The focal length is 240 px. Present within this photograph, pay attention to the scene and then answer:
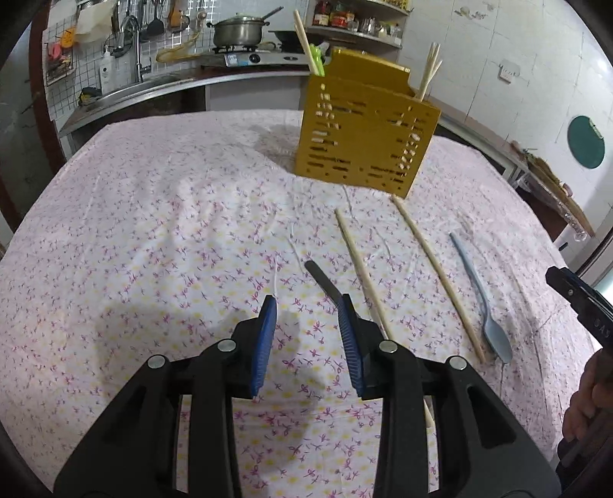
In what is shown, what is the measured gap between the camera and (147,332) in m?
0.136

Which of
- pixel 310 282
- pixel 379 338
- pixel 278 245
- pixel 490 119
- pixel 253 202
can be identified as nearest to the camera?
pixel 379 338

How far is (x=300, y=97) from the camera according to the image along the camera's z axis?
1142 millimetres

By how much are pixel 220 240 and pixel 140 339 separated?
0.113 m

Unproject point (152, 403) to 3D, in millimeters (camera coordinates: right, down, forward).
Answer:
(-44, 46, 46)

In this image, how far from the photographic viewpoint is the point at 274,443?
0.107 metres

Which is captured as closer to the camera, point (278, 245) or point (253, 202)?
point (278, 245)

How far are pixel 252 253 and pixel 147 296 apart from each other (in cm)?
9.8

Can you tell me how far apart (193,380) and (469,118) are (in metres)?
1.709

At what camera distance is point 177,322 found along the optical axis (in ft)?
0.483

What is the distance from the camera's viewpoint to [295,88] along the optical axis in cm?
106.9

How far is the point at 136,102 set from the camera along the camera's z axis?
1.832 ft

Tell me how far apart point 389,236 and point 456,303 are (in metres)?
0.100

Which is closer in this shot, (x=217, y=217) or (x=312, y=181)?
(x=217, y=217)

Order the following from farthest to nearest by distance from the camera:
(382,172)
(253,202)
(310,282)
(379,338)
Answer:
1. (382,172)
2. (253,202)
3. (310,282)
4. (379,338)

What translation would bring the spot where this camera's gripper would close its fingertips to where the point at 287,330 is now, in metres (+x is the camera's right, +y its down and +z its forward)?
(-0.013, 0.026, 0.032)

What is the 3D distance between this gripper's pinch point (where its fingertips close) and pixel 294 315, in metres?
0.045

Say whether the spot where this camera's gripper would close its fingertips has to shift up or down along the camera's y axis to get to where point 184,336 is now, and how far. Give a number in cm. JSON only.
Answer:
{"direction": "down", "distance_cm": 3.0}

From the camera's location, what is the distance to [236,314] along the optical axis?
0.534ft

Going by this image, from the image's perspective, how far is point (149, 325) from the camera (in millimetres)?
140

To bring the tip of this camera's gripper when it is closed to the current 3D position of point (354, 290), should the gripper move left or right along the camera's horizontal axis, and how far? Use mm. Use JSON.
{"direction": "right", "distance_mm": 40}

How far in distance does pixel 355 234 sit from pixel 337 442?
0.613 feet

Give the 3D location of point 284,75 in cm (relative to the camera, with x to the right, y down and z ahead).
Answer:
(-10.4, -79.2, 89.7)

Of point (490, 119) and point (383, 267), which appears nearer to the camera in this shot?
point (383, 267)

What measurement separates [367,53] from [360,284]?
2.117 metres

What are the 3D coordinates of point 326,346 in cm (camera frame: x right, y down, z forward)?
(1.4, 7.2, 15.7)

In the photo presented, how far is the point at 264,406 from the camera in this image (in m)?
0.123
